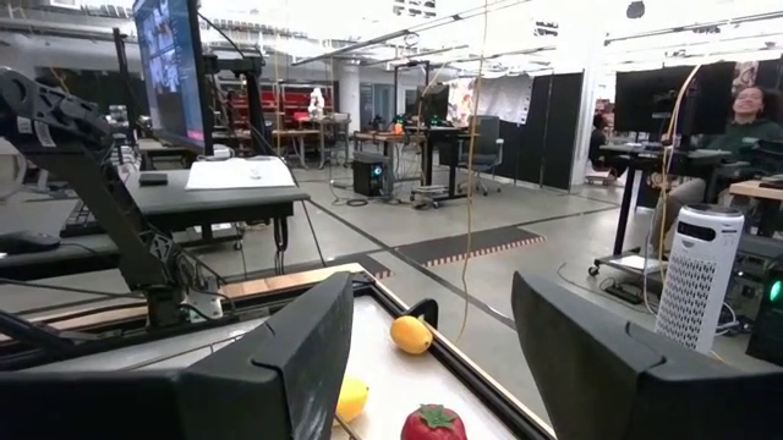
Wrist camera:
Jaw opening for the lemon seen at 411,335?
Options: 29.8 cm | 17.8 cm | 6.4 cm | 10.7 cm
6.4 cm
Depth estimate for the red fruit, please.
Options: 40.8 cm | 75.0 cm | 138.0 cm | 22.2 cm
40.8 cm
